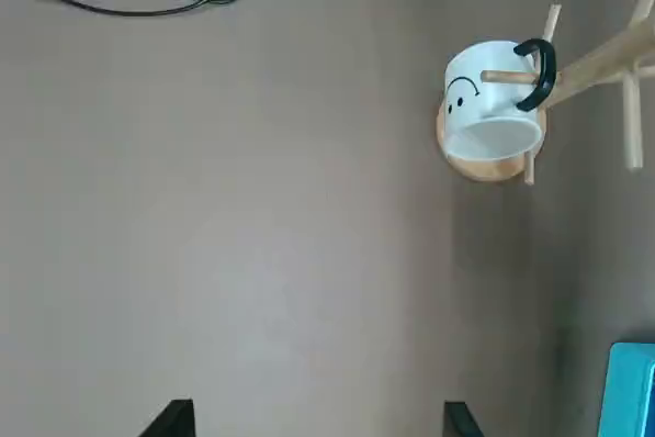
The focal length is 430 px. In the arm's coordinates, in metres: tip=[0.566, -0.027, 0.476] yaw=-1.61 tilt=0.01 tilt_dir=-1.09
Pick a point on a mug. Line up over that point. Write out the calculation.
Mug: pixel (492, 123)
Going straight down, the gripper lands at: (340, 265)
Offset right in the image: about 0.149 m
Offset up in the image: about 0.159 m
Image right, in the arm's axes = (cos(yaw), sin(yaw)) = (cos(-1.61), sin(-1.61)) = (-0.039, -0.999)
Image up, in the arm's axes = (-sin(yaw), cos(yaw)) = (0.999, -0.039)
Move = offset right * image right + offset up * image up = 0.149 * (-0.039, -0.999) + 0.159 * (0.999, -0.039) = (0.153, -0.155) m
New position = tip + move = (0.566, -0.027) + (0.153, -0.155) = (0.719, -0.182) m
Length of the move = sqrt(0.153^2 + (-0.155)^2) = 0.218 m
Lined up before moving (within 0.02 m)? 0.218 >= 0.02, so no
